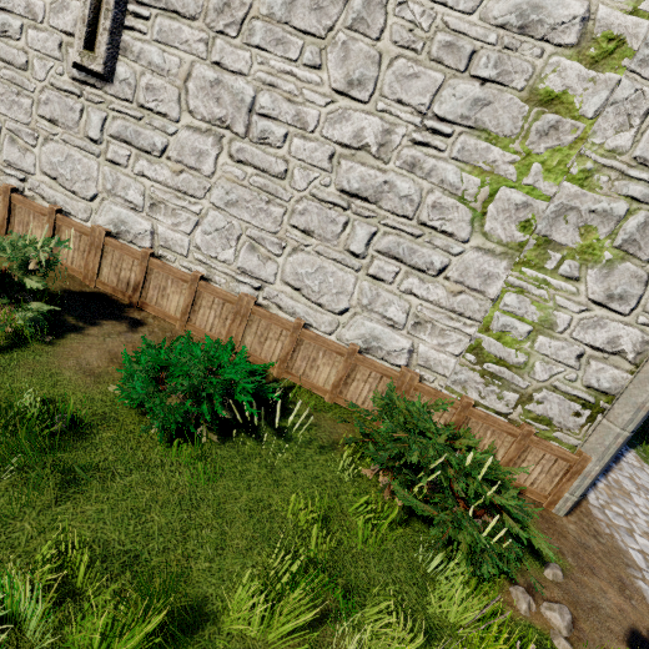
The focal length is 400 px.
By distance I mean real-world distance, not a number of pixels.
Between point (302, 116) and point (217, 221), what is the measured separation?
2.21m

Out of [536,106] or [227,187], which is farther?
[227,187]

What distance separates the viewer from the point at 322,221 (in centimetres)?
633

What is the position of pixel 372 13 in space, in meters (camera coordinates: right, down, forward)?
(0.66, -4.32, 5.26)

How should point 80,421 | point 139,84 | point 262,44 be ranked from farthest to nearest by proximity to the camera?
1. point 139,84
2. point 262,44
3. point 80,421

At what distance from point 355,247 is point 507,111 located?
2.81 m

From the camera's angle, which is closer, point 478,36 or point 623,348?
point 478,36

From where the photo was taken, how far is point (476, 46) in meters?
5.15

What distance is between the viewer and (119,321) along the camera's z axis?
677 centimetres

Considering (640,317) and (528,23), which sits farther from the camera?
(640,317)

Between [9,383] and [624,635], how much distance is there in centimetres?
800

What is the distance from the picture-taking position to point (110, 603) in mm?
3170

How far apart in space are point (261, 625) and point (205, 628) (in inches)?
19.2

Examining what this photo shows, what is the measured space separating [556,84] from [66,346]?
25.1ft

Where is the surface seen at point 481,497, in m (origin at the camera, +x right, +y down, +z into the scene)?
(1.80, 1.97, 4.81)

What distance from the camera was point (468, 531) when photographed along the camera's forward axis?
4.51 meters

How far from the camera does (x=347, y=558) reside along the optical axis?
4.56 m

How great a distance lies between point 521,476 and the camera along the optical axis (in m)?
6.83

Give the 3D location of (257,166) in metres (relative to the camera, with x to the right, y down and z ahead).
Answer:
(-1.08, -2.57, 6.26)

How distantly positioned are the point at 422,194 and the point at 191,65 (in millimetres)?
4138

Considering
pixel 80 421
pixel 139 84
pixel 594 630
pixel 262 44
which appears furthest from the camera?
pixel 139 84

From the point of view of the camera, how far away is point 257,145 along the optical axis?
615 cm

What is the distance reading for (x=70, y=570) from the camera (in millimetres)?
3410
